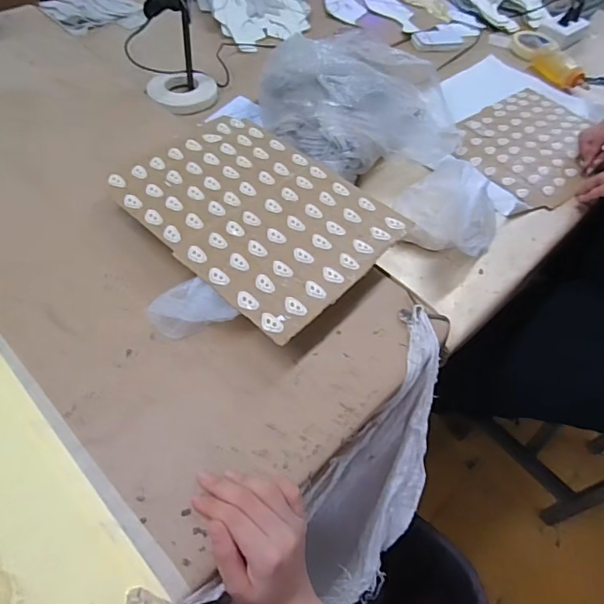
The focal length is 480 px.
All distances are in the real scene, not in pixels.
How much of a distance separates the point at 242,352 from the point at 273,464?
4.53 inches

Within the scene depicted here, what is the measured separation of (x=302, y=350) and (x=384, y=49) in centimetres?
50.4

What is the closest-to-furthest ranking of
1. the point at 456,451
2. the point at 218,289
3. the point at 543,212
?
1. the point at 218,289
2. the point at 543,212
3. the point at 456,451

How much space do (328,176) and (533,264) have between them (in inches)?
12.11

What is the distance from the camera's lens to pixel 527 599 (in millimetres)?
1047

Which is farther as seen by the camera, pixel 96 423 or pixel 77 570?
pixel 96 423

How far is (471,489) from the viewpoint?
1.15 meters

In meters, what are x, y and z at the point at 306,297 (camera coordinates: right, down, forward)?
(0.004, -0.005, 0.493)

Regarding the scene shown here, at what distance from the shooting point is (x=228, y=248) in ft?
1.70

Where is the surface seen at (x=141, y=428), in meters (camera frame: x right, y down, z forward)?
(-0.148, 0.116, 0.442)

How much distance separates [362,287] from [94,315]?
294mm

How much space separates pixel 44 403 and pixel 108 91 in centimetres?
52.0

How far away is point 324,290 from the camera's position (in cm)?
50.1

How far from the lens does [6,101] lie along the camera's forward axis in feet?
2.25

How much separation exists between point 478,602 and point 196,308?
0.62 m

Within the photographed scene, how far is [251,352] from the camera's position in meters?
0.49

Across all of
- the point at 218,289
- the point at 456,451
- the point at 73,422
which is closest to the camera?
the point at 73,422

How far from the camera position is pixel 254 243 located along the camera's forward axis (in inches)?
20.76

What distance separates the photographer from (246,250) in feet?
1.71

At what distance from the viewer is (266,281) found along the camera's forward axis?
0.50 meters

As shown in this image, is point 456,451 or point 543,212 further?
point 456,451

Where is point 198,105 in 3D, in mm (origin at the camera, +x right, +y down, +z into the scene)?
(-165, -312, 747)

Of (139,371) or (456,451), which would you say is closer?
(139,371)
